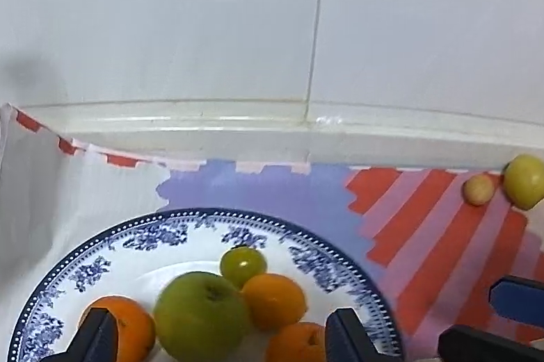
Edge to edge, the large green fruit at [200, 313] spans 0.047 meters.
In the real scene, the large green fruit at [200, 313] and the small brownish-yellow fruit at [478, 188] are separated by 0.273 meters, point to point.
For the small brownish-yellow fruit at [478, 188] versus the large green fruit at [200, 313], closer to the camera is the large green fruit.
